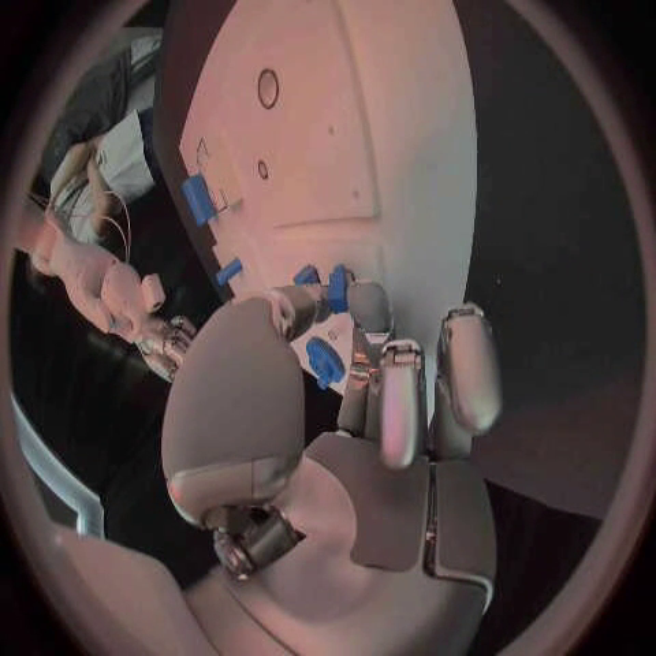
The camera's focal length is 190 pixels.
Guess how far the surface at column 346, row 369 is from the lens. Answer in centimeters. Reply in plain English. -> The surface at column 346, row 369 appears at a camera distance of 22.4cm.
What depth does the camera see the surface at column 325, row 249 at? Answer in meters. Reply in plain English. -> The distance between the lens and the surface at column 325, row 249 is 0.132m.
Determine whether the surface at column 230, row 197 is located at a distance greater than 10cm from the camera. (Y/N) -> Y
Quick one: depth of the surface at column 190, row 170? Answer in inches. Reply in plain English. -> The z-distance from the camera to the surface at column 190, row 170 is 8.5in.
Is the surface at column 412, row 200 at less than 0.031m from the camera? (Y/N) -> N
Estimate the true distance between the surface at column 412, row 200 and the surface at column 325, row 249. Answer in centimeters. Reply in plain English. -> The segment joining the surface at column 412, row 200 and the surface at column 325, row 249 has a length of 6.9cm.
